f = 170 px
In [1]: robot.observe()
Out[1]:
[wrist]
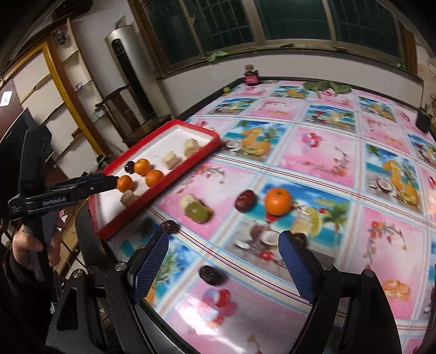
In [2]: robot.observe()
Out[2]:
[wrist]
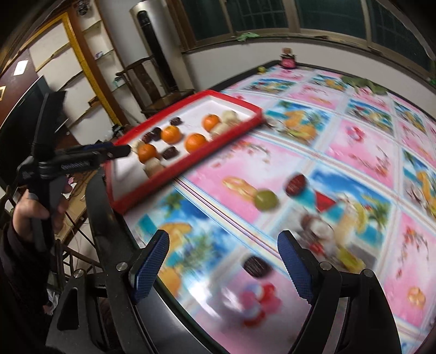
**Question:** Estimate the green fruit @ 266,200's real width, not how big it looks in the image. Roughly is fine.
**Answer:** 3cm

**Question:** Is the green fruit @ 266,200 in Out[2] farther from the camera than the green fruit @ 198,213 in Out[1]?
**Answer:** no

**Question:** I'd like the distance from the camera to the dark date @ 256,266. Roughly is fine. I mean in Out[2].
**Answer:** 14cm

